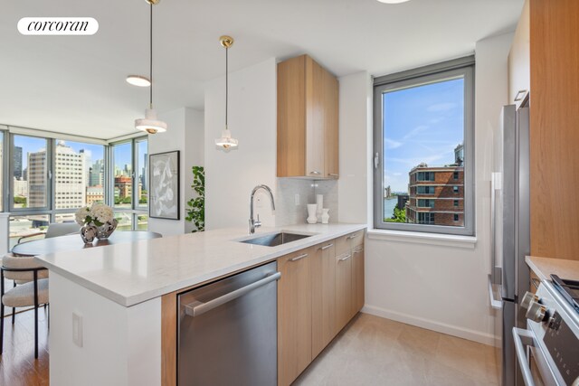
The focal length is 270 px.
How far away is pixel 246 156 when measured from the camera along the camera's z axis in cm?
278

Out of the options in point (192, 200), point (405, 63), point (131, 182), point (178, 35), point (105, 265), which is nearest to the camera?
point (105, 265)

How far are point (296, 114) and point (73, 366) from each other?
86.3 inches

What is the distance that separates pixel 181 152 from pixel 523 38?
4110 millimetres

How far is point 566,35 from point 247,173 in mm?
2362

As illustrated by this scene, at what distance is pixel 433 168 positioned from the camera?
8.93 ft

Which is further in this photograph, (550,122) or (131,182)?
(131,182)

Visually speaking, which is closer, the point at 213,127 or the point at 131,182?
the point at 213,127

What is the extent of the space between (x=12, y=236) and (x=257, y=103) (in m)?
5.70

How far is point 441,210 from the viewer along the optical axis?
2.68 metres

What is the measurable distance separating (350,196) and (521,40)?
182 cm

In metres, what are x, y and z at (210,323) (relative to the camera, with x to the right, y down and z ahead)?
(-0.34, 0.56, 1.17)

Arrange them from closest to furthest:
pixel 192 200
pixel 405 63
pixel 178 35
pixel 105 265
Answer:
pixel 105 265, pixel 178 35, pixel 405 63, pixel 192 200

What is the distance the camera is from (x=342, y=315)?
7.66ft

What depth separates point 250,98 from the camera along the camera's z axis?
2764 millimetres

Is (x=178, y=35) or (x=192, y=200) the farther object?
(x=192, y=200)

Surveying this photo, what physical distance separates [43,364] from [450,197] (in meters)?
3.63

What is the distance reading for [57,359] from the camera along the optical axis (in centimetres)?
125

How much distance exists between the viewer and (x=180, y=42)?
91.8 inches

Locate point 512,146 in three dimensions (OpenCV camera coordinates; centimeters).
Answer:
(117, -24, 143)

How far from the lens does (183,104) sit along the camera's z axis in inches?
162

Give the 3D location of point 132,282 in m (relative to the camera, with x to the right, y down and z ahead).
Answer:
(-0.58, 0.33, 1.00)

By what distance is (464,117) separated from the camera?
8.39 feet
